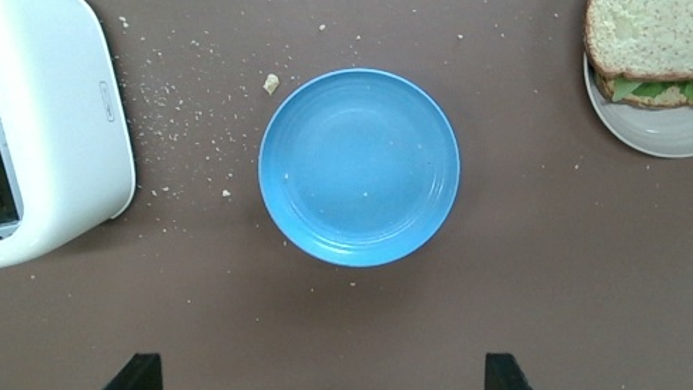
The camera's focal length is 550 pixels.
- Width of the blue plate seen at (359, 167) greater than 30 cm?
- no
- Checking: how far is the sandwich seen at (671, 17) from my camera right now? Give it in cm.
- Somewhere near 49.5 cm.
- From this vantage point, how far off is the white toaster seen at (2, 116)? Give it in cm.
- About 38.4 cm from the camera.
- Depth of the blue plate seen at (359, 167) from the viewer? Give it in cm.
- I'd estimate 55.8 cm.
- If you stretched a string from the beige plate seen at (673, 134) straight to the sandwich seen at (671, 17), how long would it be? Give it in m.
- Somewhere around 0.128 m.
